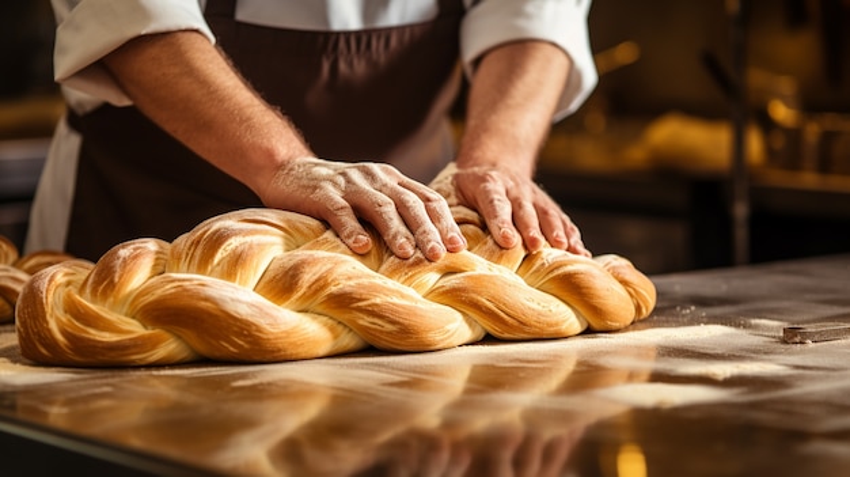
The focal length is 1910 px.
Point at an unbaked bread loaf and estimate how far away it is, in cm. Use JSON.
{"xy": [310, 294], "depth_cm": 165.4}
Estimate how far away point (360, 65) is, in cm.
223.3
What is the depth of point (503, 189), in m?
1.87
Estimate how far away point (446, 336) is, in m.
1.68
